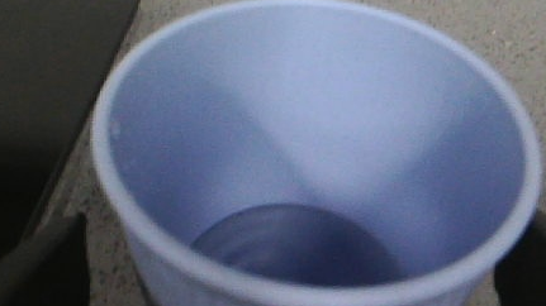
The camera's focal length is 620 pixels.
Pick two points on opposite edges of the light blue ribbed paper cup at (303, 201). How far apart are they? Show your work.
Real size ~ 7.2 cm
Endpoints: (110, 201), (536, 201)
Size in the image = 536 - 110 = 426 px
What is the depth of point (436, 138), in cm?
14.6
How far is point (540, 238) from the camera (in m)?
0.100
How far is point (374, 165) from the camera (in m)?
0.161
